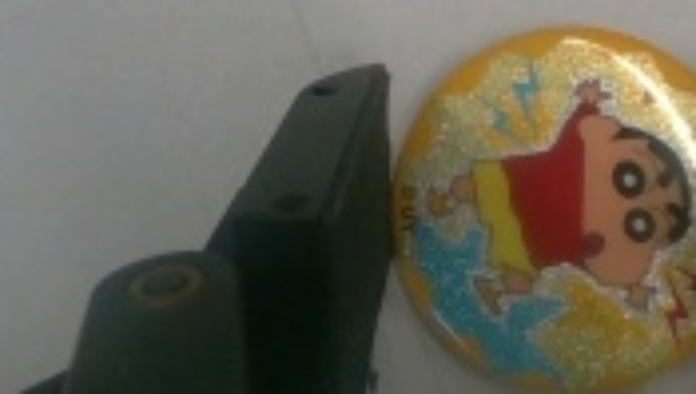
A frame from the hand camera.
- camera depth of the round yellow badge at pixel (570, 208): 8.4 centimetres
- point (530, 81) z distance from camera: 8.6 centimetres
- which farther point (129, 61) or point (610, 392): point (129, 61)
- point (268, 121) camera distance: 11.5 centimetres
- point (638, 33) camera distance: 10.7 centimetres
